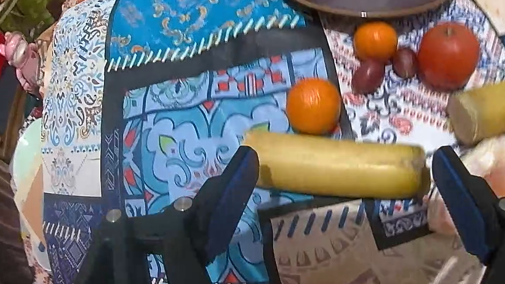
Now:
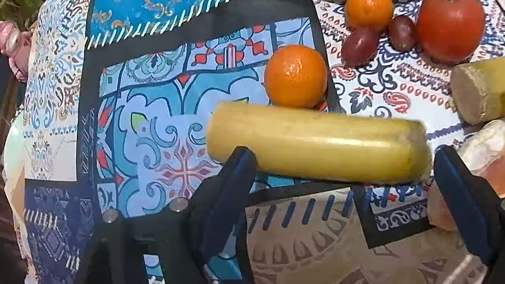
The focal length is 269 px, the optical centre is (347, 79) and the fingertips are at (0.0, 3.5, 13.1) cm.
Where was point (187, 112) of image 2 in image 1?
[214, 136]
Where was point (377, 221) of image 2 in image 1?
[385, 227]
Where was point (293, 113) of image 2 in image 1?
[312, 139]
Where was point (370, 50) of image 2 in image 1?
[377, 79]
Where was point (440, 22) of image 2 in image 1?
[439, 54]
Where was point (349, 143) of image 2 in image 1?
[361, 165]
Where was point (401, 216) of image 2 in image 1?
[405, 223]
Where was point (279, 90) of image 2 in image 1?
[300, 119]
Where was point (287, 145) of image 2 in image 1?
[307, 166]
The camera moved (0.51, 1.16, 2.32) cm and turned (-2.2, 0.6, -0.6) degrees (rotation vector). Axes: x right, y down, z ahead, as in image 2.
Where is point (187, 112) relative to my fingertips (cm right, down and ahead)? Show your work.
In image 1: (214, 136)
Lens distortion: too large to triangulate
Estimated depth ≈ 14.8 cm
Right of the camera ≈ -10.2 cm
Down from the camera ≈ 2.2 cm
Offset = (right, down, depth) - fingertips = (-10.2, 2.2, 14.8) - (0.0, 3.5, 13.1) = (-10.2, -1.3, 1.7) cm
Between the fingers? no
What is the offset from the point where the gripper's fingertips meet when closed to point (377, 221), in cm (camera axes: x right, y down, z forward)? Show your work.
In image 1: (385, 227)
Lens distortion: too large to triangulate
Estimated depth ≈ 12.0 cm
Right of the camera ≈ 1.5 cm
Down from the camera ≈ 7.1 cm
Offset = (right, down, depth) - fingertips = (1.5, 7.1, 12.0) - (0.0, 3.5, 13.1) = (1.5, 3.6, -1.1) cm
Between the fingers? no
